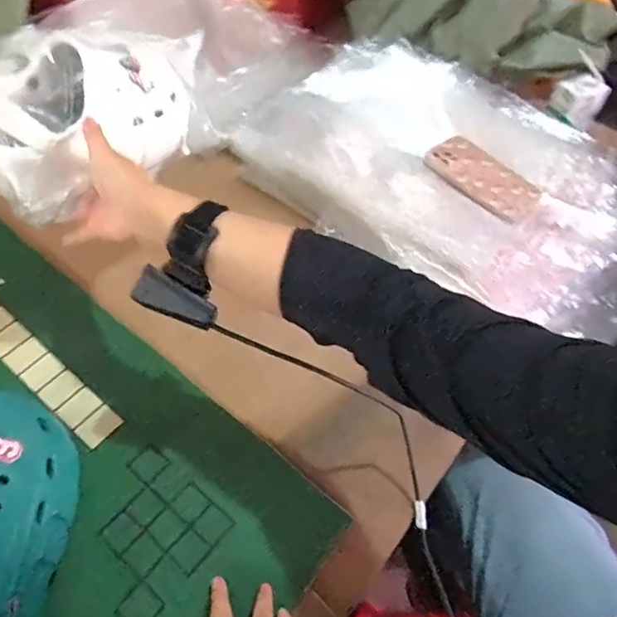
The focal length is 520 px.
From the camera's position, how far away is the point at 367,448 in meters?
0.530

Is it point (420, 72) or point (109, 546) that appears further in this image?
point (420, 72)

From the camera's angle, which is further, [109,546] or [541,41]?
[541,41]

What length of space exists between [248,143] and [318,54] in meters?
0.254

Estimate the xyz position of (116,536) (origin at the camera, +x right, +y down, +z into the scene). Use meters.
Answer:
(-0.171, 0.202, 0.456)

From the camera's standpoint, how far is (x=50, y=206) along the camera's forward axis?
0.475 m

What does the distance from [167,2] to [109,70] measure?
1.515ft

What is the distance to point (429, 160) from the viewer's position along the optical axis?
29.10 inches

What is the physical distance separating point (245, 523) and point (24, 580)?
18.2 centimetres

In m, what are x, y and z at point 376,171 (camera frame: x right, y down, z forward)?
(0.091, -0.184, 0.699)

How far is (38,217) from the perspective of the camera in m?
0.474

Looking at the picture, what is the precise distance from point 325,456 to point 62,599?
26.4 cm

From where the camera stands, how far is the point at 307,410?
54.5cm

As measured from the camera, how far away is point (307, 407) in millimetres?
545

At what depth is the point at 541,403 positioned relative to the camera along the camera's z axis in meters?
0.305

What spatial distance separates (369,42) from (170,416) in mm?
666

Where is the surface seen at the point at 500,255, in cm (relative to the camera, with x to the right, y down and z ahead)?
(22.0, -6.2, 60.7)

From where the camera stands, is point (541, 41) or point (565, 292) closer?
point (565, 292)

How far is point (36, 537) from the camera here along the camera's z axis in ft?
1.287

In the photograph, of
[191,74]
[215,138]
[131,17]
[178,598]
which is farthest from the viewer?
[131,17]

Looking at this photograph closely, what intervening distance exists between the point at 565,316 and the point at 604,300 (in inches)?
2.38

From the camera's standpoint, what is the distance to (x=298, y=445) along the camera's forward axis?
54.4cm

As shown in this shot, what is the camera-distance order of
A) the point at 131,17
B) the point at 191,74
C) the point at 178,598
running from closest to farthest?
the point at 178,598, the point at 191,74, the point at 131,17
